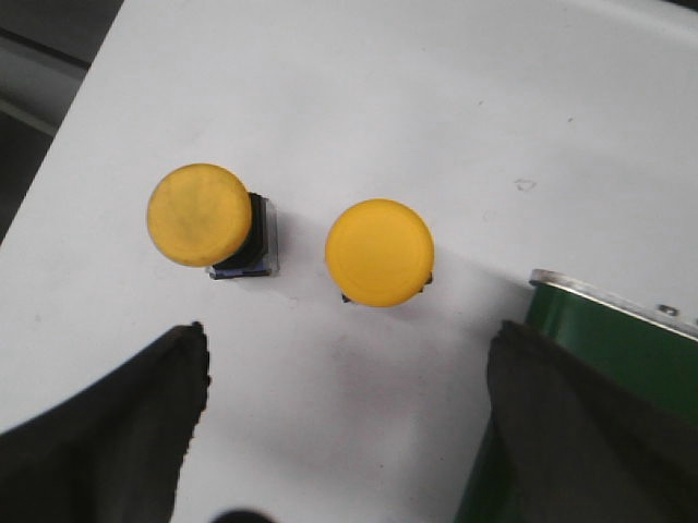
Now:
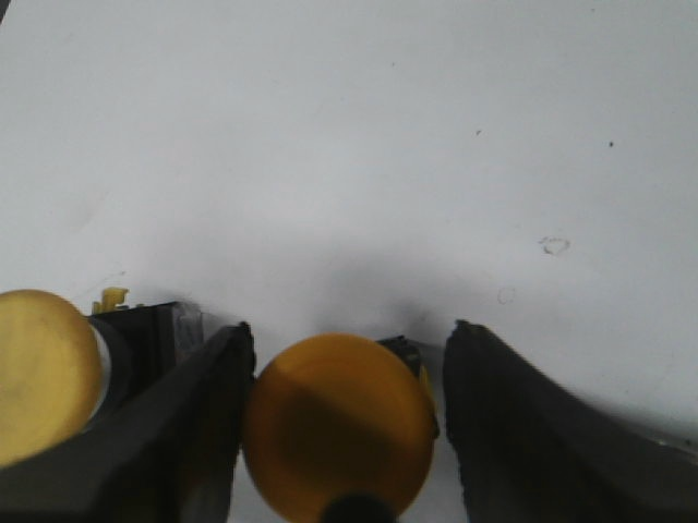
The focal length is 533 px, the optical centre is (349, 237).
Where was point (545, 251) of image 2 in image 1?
[518, 188]
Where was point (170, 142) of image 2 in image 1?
[259, 87]
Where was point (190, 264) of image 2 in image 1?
[269, 176]
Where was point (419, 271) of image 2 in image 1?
[430, 195]
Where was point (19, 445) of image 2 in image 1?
[204, 249]
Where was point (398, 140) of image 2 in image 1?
[424, 102]
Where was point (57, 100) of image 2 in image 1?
[174, 47]
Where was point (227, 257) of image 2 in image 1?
[296, 173]
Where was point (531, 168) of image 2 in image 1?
[515, 131]
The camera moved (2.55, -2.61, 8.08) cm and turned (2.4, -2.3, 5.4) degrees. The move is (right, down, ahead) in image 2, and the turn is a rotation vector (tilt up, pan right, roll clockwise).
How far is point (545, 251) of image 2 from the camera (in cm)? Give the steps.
Same point in image 1: (518, 188)
Lens distortion: small
With the camera's turn undone = (518, 188) rotated by (-2.4, 2.3, -5.4) degrees = (537, 193)
Parallax in y = 193 - 251 = -58 px
Pixels from centre = 193 - 237 = -44 px
Depth = (focal length * move down - pixels from centre * move ahead) / parallax = (533 * (-2.61) - (-44) * 8.08) / (-58) = (-1391.13 - (-355.52)) / (-58) = -1035.61 / (-58) = 17.9 cm
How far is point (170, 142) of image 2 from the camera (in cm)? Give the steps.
Same point in image 1: (259, 87)
Lens distortion: small
With the camera's turn undone = (259, 87) rotated by (-2.4, 2.3, -5.4) degrees = (269, 120)
Parallax in x = 269 - 170 = 99 px
Pixels from centre = 269 - 349 = -80 px
Depth = (focal length * move right - pixels from centre * move ahead) / parallax = (533 * 2.55 - (-80) * 8.08) / 99 = (1359.15 - (-646.4)) / 99 = 2005.55 / 99 = 20.3 cm
